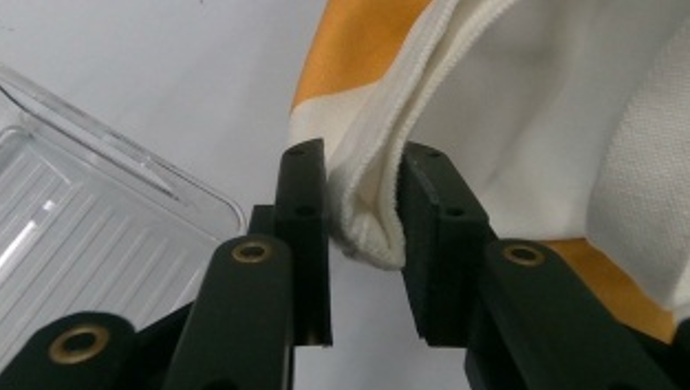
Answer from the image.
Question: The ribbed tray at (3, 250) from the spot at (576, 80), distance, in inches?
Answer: The distance is about 9.0 inches.

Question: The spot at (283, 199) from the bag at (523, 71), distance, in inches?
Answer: The distance is about 3.2 inches.

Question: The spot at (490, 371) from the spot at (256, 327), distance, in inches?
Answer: The distance is about 1.5 inches.

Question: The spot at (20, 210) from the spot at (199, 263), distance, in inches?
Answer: The distance is about 3.4 inches.

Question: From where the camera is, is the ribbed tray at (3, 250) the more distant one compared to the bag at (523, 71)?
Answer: yes

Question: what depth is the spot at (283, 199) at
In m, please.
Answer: The spot at (283, 199) sits about 0.089 metres away.

